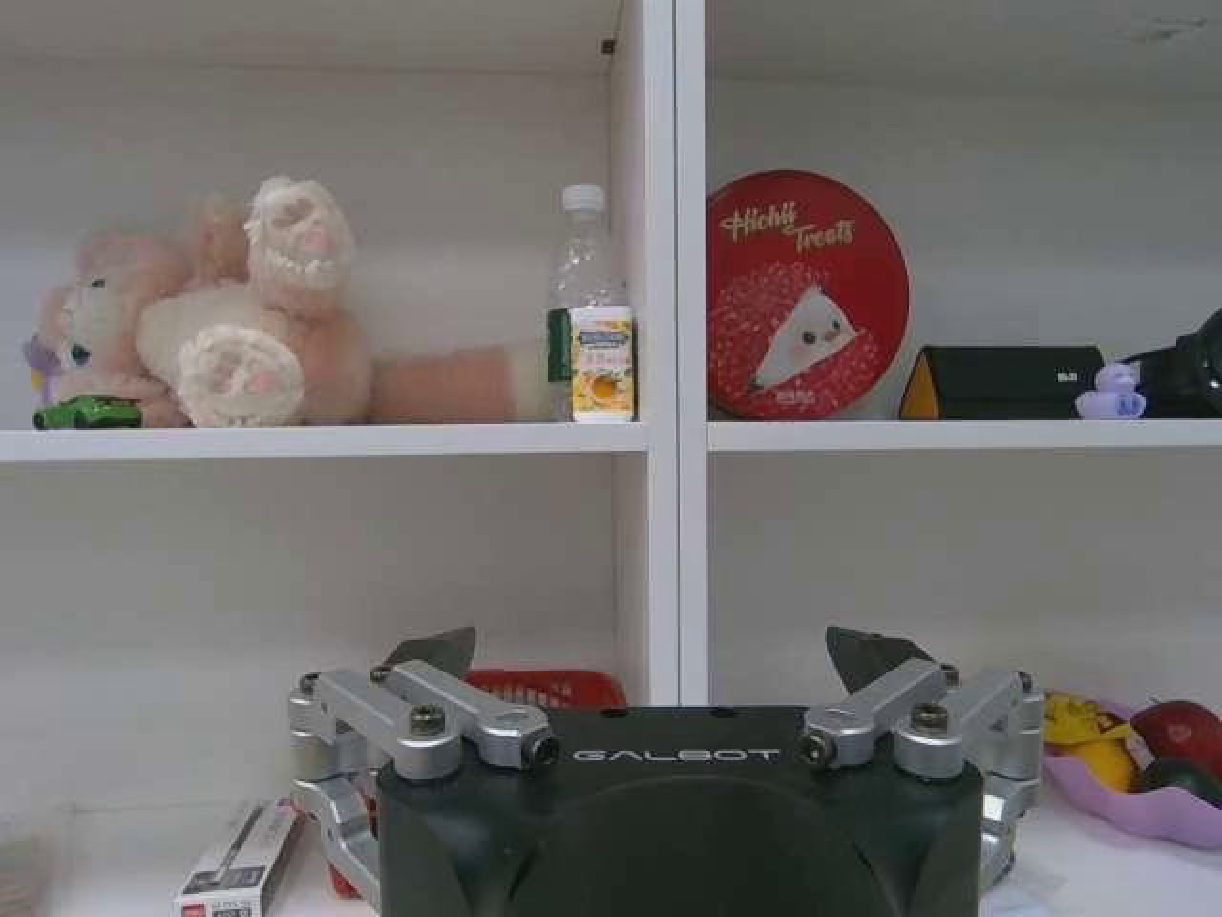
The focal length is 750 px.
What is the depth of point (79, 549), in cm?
66.7
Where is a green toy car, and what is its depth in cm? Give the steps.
Position in the image: (86, 409)
Edge pixels: (35, 412), (142, 412)
Size in pixels = 142 - 35 = 107 px
True size ~ 7.6 cm
Depth = focal length * true size / size in pixels = 750 * 7.6 / 107 = 53.3 cm
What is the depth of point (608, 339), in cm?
50.9
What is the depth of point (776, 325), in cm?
64.2
